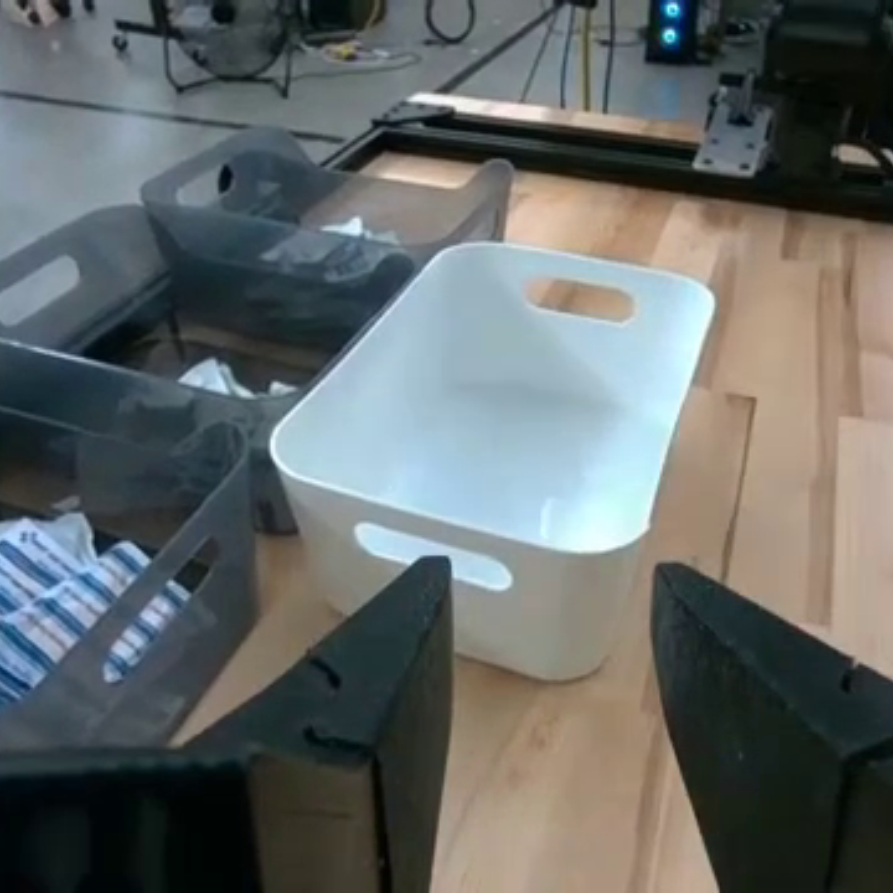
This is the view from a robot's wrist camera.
* **distance from fingertips to the tray at (507, 447):** 30.1 cm.
